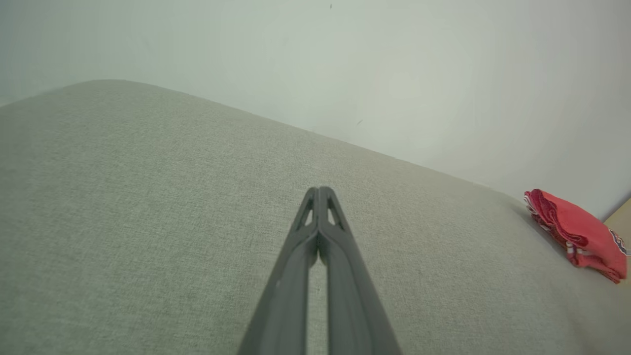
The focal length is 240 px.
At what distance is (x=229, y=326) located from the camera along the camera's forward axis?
0.498 ft

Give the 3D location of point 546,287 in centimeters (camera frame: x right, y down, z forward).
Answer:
(29.3, 14.7, 28.9)

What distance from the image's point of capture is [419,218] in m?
0.310

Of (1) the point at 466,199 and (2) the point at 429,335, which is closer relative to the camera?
(2) the point at 429,335

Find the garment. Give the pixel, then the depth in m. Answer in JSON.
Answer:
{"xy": [577, 233], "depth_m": 0.384}

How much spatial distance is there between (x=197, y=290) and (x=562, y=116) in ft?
3.245

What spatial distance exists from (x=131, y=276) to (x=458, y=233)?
34.6 cm

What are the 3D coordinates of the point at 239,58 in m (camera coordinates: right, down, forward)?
(-0.181, -0.275, 0.589)

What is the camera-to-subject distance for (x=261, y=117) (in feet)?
1.446

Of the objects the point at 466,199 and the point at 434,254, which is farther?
the point at 466,199

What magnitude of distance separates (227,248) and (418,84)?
0.630m

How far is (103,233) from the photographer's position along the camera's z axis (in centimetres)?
16.9

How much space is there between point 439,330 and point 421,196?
203 millimetres

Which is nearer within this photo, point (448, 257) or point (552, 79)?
point (448, 257)

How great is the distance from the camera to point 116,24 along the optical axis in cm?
54.3

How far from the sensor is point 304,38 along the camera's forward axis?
57.0cm

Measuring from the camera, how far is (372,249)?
0.237m

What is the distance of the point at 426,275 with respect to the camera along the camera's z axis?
9.26 inches
